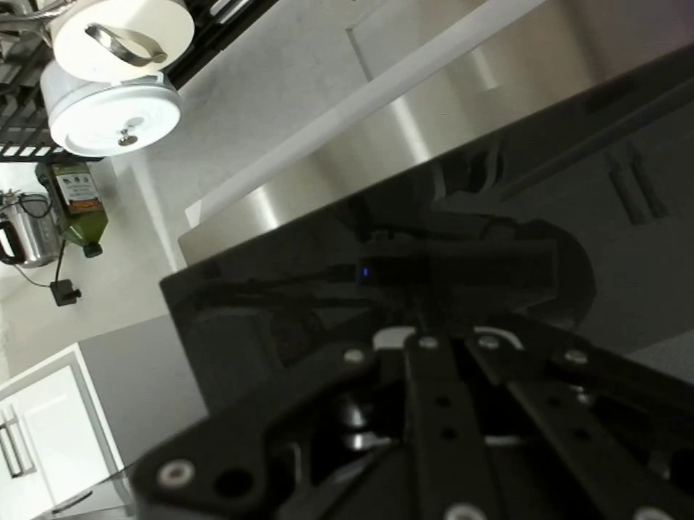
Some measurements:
From where the picture was taken, the spot at 574,397 is about 100 millimetres away.
Measured from the camera, the spot at 43,289 sits behind the spot at 91,133 by 811 millimetres.
Of the spot at 212,105 and the spot at 81,317, the more distant from the viewpoint is the spot at 81,317.
Measured from the camera, the spot at 597,80 is 302 millimetres away.
From where the picture was taken, the spot at 458,438 is about 87 millimetres away.
The distance from the spot at 458,438 to the spot at 574,397 is 27 millimetres.
